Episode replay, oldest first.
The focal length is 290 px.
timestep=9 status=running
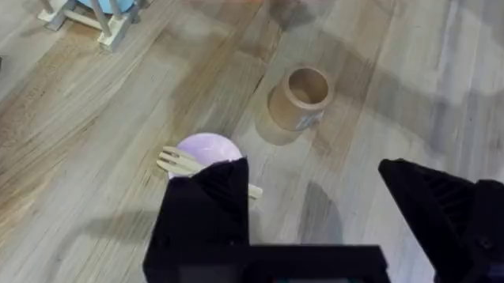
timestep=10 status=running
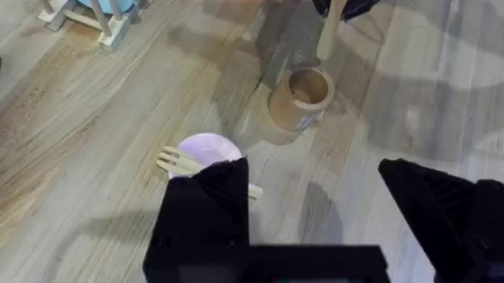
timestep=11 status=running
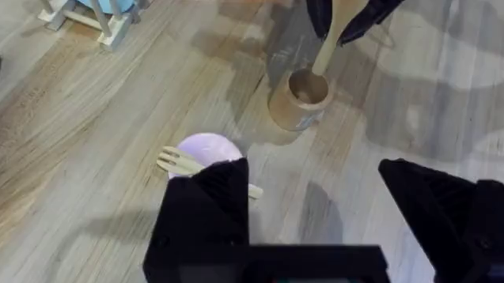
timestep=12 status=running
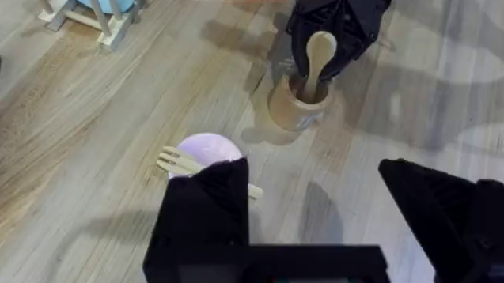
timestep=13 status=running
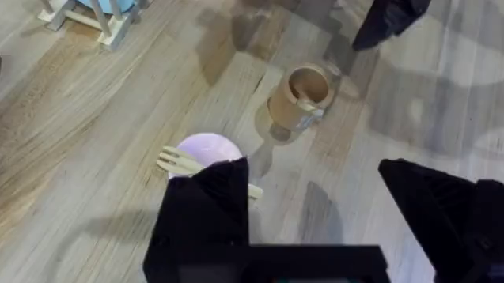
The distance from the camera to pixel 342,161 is 35 cm.
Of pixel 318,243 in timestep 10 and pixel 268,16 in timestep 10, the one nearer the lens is pixel 318,243 in timestep 10.
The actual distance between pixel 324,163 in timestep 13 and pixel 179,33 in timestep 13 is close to 24 cm.
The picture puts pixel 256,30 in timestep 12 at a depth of 39 cm.
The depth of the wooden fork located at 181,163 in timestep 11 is 29 cm.
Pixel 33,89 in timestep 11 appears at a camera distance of 31 cm.
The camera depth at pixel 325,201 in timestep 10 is 33 cm.
